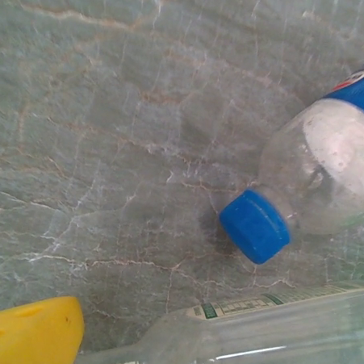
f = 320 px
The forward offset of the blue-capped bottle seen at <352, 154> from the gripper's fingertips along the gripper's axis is 2.1 inches.
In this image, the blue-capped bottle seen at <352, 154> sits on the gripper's right.
